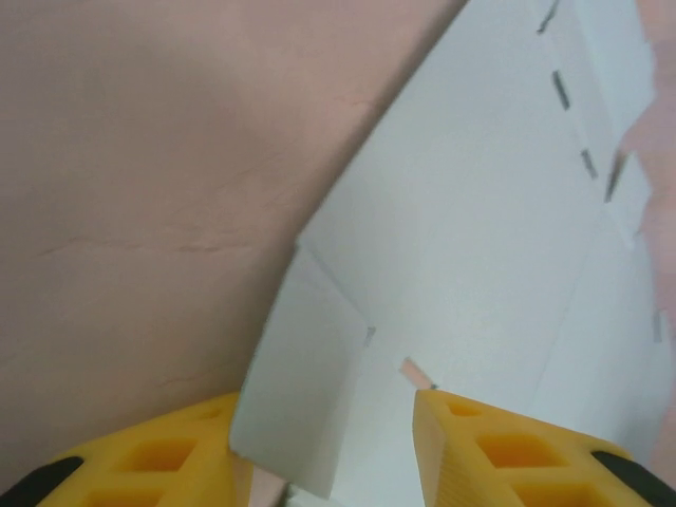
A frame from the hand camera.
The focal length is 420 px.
How far is the surface at (78, 274) away from the surface at (525, 87)?
Answer:
About 16.6 cm apart.
How far is the surface at (63, 426) away from the surface at (603, 239)?
Answer:
About 24.7 cm apart.
How far is the surface at (50, 468) away from the surface at (463, 241)?
Answer:
About 12.3 cm apart.
Does the surface at (63, 426) appear closer to the camera than the surface at (603, 239) in this picture?
Answer:
yes
How far from the camera would you say the surface at (525, 87) is?
Answer:
Depth: 16.2 cm.
